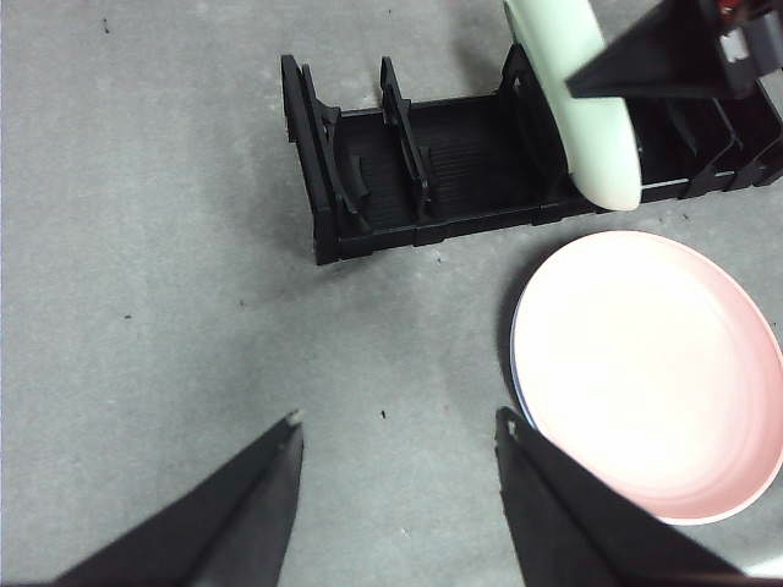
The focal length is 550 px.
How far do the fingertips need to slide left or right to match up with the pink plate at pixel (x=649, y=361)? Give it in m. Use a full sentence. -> I need to move sideways to line up with the pink plate, and the move is 0.180 m to the right.
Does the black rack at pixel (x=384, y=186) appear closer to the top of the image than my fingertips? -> Yes.
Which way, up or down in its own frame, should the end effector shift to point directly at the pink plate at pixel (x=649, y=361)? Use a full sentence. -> In gripper coordinates, the vertical direction toward the pink plate at pixel (x=649, y=361) is down.
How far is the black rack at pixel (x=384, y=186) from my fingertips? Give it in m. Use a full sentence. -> Distance from the claw tips to the black rack at pixel (x=384, y=186) is estimated at 0.326 m.
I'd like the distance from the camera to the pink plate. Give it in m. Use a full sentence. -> In this image, the depth of the pink plate is roughly 0.406 m.
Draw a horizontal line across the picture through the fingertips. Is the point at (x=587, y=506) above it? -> No.
